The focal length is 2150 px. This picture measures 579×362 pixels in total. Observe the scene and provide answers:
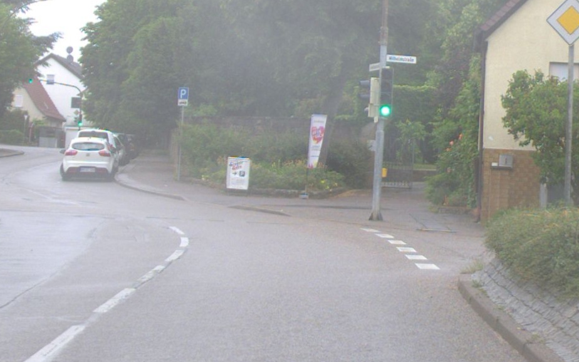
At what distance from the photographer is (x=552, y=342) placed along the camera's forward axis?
14777 mm

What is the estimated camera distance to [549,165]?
162 ft

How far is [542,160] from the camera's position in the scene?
4930cm

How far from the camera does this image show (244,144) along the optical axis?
6967 cm

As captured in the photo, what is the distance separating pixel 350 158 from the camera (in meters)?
69.3

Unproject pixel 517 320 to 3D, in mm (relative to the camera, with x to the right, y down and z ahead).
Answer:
(1781, 1080, 16744)

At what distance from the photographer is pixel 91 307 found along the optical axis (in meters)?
18.5

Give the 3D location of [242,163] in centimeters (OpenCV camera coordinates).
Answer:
(-145, -53, 6659)

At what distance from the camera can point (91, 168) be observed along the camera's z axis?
74.6 meters

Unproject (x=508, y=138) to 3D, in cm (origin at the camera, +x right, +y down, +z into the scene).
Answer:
(504, -98, 4940)

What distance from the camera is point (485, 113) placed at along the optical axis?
58584 mm

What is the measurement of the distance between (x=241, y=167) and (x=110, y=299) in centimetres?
4413

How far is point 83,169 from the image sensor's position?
2931 inches
